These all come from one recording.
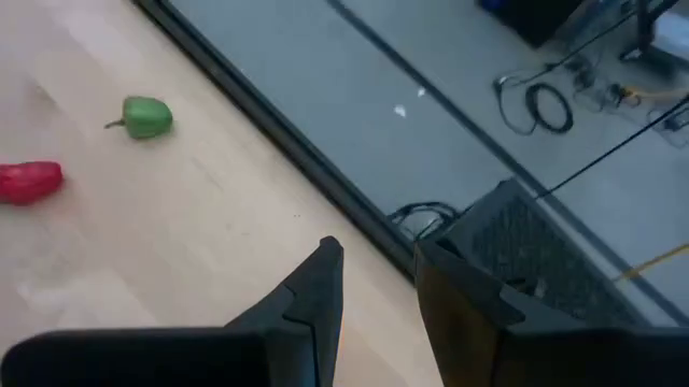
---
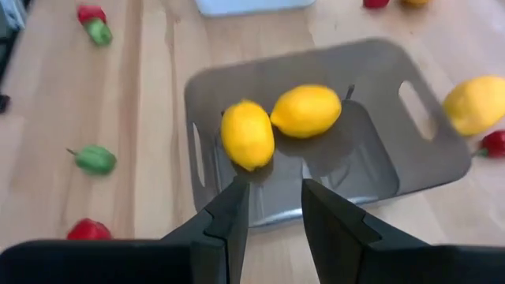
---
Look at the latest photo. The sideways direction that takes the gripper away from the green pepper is right.
